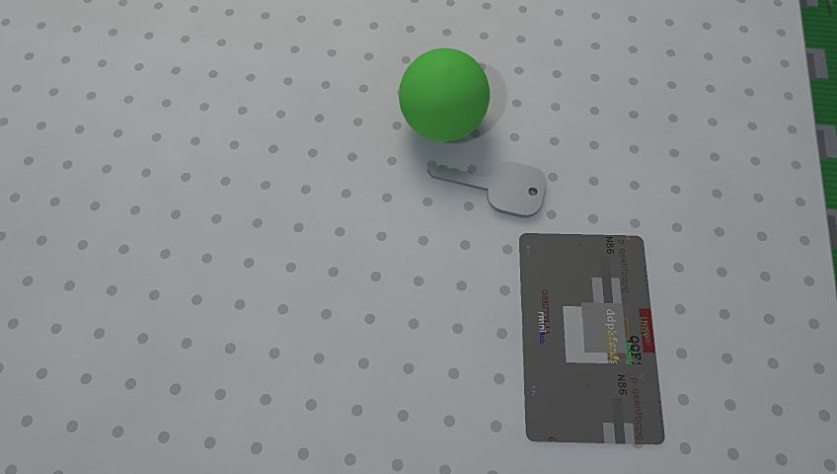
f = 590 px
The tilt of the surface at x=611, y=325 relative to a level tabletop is 0 deg.
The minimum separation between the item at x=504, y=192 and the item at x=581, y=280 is 0.7cm.
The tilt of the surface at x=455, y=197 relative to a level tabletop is 0 deg.
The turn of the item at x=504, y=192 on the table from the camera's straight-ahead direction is 76 deg.
